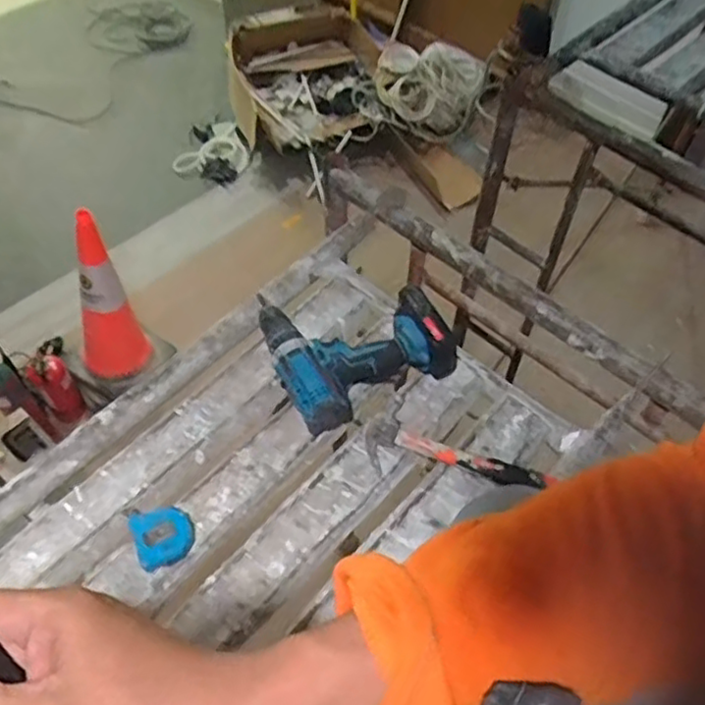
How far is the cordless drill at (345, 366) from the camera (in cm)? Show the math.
Opposite edges: (276, 376), (432, 303)
Actual size ~ 21.9 cm
Size in the image = sqrt((432 - 276)**2 + (376 - 303)**2) = 172 px
Focal length ~ 670 px
Distance from the camera = focal length * actual size / size in the image = 670 * 21.9 / 172 = 85.3 cm
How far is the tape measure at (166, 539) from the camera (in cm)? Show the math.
Opposite edges: (134, 544), (194, 526)
Actual size ~ 6.9 cm
Size in the image = sqrt((194 - 134)**2 + (544 - 526)**2) = 63 px
Distance from the camera = focal length * actual size / size in the image = 670 * 6.9 / 63 = 73.4 cm
